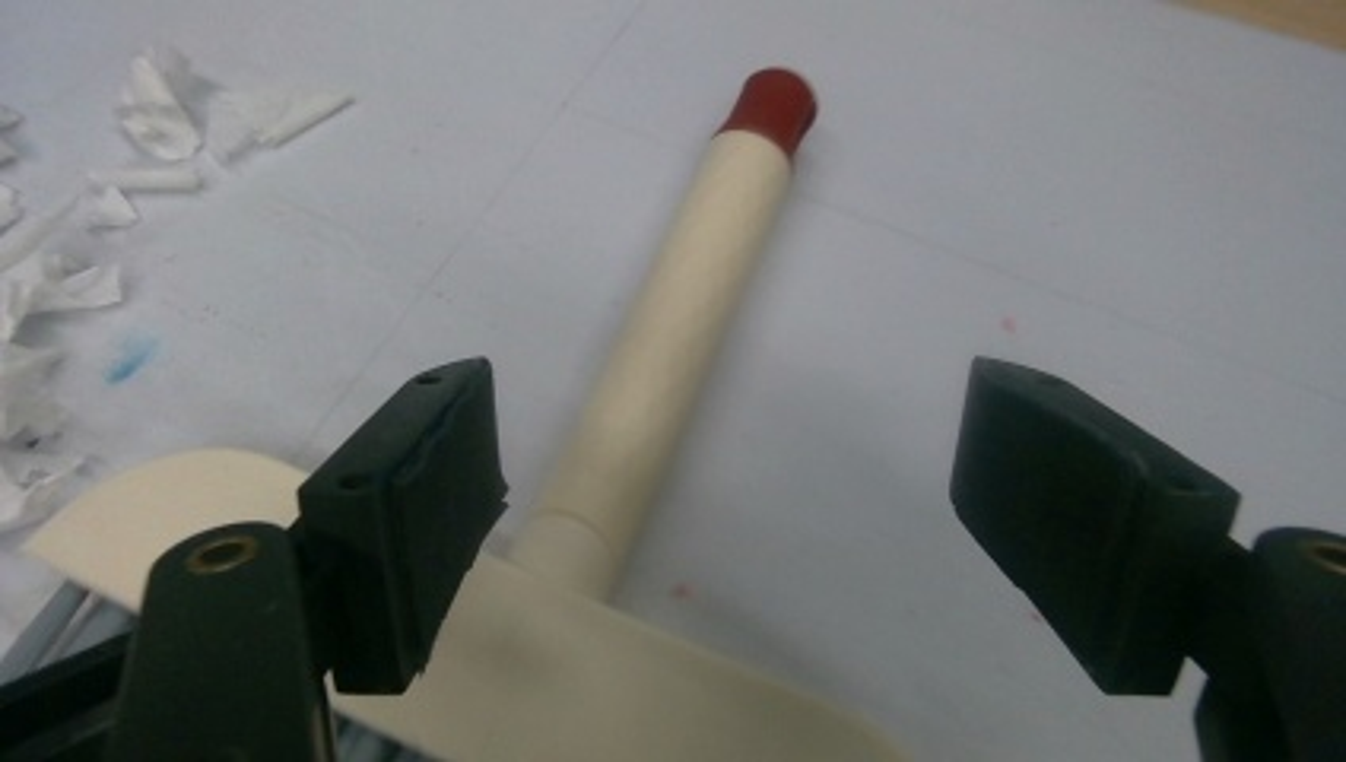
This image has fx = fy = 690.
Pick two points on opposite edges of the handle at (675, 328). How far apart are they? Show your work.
True size ≈ 2.2 cm
Edge pixels: (633, 308), (716, 349)
Size in the image = √((716 - 633)² + (349 - 308)²) = 93 px
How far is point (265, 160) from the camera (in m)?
0.180
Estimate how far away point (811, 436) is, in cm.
15.7
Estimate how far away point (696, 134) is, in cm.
19.8
